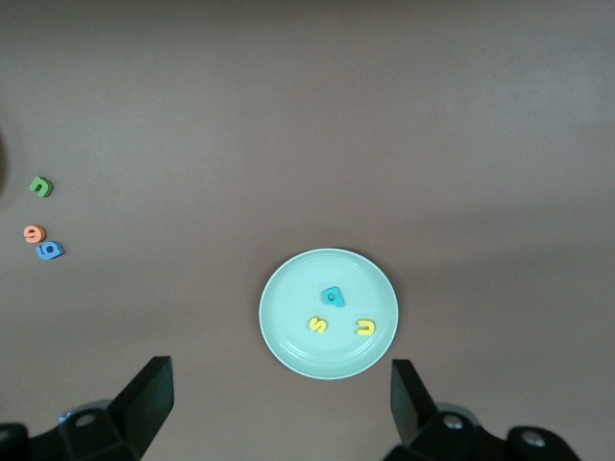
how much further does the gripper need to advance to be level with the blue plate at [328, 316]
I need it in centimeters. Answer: About 37.7 cm.
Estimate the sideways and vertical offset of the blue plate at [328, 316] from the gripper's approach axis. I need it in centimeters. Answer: 4.1 cm to the right; 11.0 cm down.
